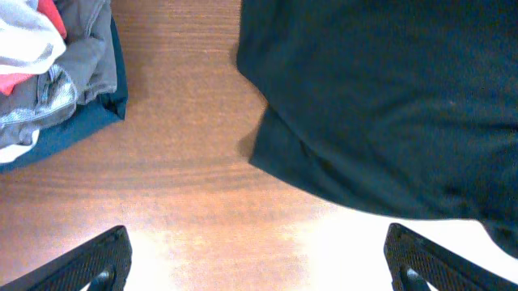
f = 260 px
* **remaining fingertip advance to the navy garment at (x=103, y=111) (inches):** 7.6
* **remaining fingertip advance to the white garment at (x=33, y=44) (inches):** 6.2
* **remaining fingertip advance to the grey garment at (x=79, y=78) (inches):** 6.7
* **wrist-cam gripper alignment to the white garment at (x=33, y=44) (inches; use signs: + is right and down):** (-7.3, -2.1)
